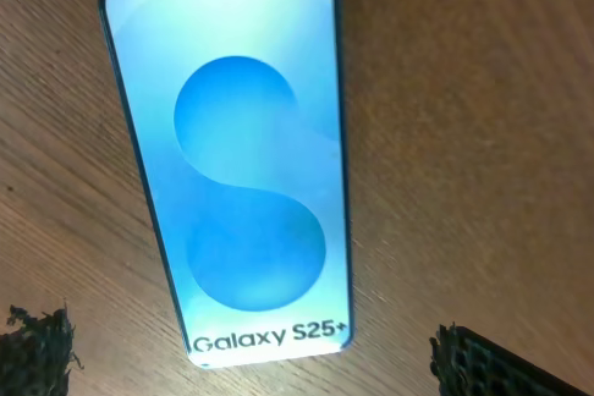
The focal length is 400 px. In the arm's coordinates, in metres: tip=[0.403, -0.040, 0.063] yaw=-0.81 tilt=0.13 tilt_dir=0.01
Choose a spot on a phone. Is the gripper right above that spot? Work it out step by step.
Phone: pixel (224, 49)
Where the gripper would land: (244, 233)
Error right in the image ≈ -0.007 m
Error up in the image ≈ 0.067 m
Image right, in the arm's axes = (cos(yaw), sin(yaw)) = (cos(-0.81), sin(-0.81)) = (0.689, -0.724)
Image up, in the arm's axes = (-sin(yaw), cos(yaw)) = (0.724, 0.689)
Move = error right × image right + error up × image up = -0.007 × (0.689, -0.724) + 0.067 × (0.724, 0.689) = (0.044, 0.051) m
New position = tip + move = (0.403, -0.040) + (0.044, 0.051) = (0.447, 0.011) m
Distance to move = √(0.044² + 0.051²) = 0.067 m
Lined up (within 0.02 m)? 0.067 ≥ 0.02, so no
